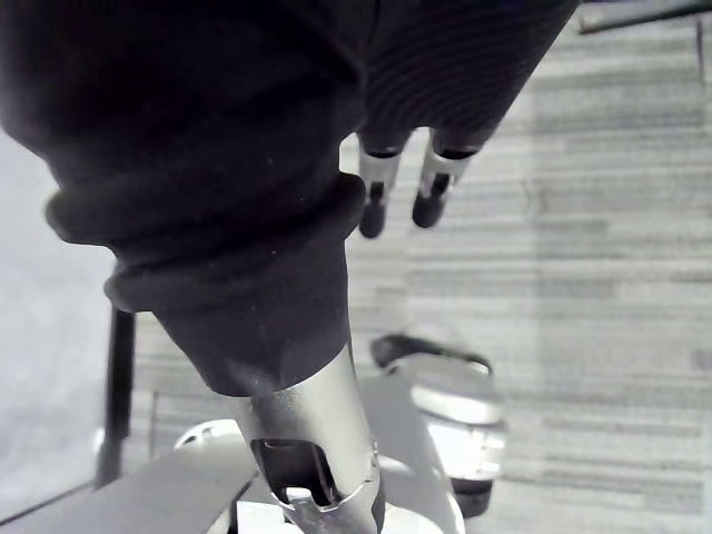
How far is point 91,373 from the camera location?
2.034 feet

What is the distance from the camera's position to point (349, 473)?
114mm

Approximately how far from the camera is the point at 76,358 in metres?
0.59

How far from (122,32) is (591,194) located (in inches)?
28.17

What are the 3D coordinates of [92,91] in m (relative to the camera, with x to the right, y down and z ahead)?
(-0.034, -0.025, 0.045)

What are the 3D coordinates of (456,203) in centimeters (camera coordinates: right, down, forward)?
(20.2, -14.0, 61.7)

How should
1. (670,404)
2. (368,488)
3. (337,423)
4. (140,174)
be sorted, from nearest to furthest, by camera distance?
(140,174)
(337,423)
(368,488)
(670,404)

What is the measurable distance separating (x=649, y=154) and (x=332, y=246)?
0.75 meters

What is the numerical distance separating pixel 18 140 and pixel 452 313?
598 millimetres

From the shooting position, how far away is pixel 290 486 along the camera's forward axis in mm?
107

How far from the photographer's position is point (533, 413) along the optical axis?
556mm

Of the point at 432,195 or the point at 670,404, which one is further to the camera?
the point at 670,404

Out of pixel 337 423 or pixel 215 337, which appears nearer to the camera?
pixel 215 337

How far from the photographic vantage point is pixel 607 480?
526mm

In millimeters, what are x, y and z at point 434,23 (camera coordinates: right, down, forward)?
(16, -45, 60)

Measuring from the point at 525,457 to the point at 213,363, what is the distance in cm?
63.3

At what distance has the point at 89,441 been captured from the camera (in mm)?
614

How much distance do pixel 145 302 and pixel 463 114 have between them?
90 millimetres

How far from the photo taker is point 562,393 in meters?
0.55

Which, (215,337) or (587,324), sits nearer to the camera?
(215,337)

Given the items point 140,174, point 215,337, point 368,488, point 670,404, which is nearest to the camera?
point 140,174

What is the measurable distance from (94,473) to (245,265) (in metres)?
0.81

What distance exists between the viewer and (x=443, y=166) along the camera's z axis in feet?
0.41
